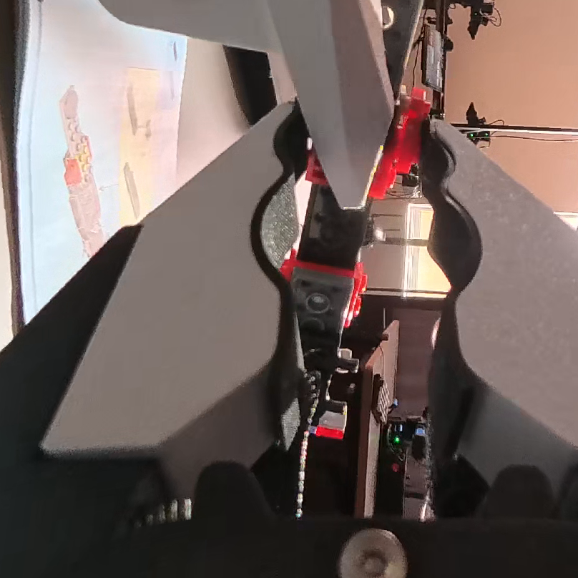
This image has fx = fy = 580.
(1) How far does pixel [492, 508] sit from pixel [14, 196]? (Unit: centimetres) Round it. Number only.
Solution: 22
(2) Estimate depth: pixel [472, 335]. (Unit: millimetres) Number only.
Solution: 77
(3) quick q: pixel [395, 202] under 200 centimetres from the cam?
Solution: no
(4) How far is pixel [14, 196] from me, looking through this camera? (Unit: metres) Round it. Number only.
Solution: 0.23
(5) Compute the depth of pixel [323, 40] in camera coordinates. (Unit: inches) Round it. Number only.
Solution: 4
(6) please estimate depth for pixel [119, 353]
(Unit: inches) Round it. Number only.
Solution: 3
